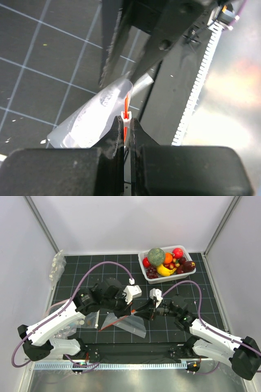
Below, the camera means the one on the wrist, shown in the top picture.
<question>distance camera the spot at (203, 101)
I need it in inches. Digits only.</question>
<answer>17.3</answer>
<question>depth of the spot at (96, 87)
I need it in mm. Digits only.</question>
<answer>390</answer>
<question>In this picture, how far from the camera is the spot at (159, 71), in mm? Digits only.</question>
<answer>412</answer>
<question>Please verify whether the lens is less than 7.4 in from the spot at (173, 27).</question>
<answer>yes</answer>
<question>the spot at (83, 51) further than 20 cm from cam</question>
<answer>yes</answer>
